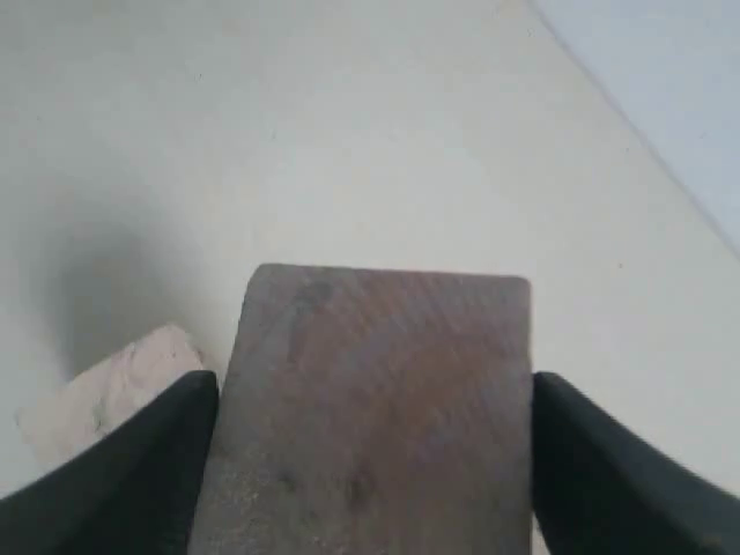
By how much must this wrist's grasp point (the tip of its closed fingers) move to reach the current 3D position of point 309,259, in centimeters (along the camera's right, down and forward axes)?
(-3.8, -2.9, 24.9)

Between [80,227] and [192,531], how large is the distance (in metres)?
0.315

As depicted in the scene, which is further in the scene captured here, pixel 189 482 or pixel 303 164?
pixel 303 164

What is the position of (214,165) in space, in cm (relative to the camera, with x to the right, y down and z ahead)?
(-10.3, -5.9, 38.2)

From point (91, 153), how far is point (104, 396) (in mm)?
189

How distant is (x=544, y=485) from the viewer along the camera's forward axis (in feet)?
0.352

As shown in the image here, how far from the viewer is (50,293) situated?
355 millimetres

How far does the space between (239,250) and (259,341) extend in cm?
26.1

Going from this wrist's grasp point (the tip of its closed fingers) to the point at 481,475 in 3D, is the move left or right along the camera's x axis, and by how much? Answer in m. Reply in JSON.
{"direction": "right", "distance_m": 0.020}

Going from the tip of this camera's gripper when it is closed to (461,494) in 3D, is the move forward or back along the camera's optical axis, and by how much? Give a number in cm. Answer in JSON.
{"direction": "back", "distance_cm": 2.3}

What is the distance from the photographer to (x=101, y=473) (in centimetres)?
7.8

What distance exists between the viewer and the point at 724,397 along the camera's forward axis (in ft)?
1.183

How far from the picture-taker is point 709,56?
33.3 centimetres

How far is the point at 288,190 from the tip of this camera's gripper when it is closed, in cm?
27.7

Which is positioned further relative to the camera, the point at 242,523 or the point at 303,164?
the point at 303,164

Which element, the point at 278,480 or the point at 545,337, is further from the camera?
the point at 545,337

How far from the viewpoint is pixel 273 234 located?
372 mm

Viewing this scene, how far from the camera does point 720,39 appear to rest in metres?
0.321

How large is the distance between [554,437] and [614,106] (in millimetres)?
368

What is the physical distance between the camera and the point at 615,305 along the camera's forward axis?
37.3 cm

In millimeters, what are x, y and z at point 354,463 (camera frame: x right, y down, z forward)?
(-3, 37, 103)

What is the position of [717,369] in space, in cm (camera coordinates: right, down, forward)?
(22.1, 7.3, 36.5)

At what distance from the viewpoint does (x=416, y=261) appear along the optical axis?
1.222 ft

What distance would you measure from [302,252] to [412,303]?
0.865ft

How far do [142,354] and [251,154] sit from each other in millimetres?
169
